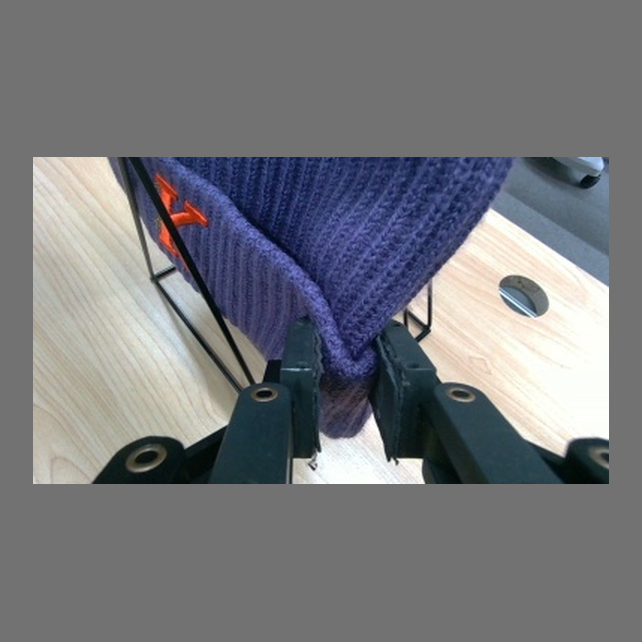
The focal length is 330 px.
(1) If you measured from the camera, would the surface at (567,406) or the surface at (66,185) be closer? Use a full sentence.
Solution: The nearer to the camera, of the surface at (567,406) and the surface at (66,185), is the surface at (567,406).
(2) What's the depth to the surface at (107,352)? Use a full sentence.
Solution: Seen from the camera, the surface at (107,352) lies at a depth of 9.7 in.
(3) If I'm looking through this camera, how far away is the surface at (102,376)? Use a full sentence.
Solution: From where the picture was taken, the surface at (102,376) is about 9.3 in away.
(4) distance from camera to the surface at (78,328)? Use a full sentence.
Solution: As far as I can tell, the surface at (78,328) is 10.0 in from the camera.
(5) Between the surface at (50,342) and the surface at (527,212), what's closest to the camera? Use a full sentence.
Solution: Between the surface at (50,342) and the surface at (527,212), the one more in the foreground is the surface at (50,342).
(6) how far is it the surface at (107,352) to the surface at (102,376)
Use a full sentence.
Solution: The vector from the surface at (107,352) to the surface at (102,376) has a length of 0.8 in.
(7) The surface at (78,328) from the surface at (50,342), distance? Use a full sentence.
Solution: The distance separating the surface at (78,328) and the surface at (50,342) is roughly 0.8 in.
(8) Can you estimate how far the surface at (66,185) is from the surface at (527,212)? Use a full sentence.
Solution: Going straight from the surface at (527,212) to the surface at (66,185) covers 58.1 in.
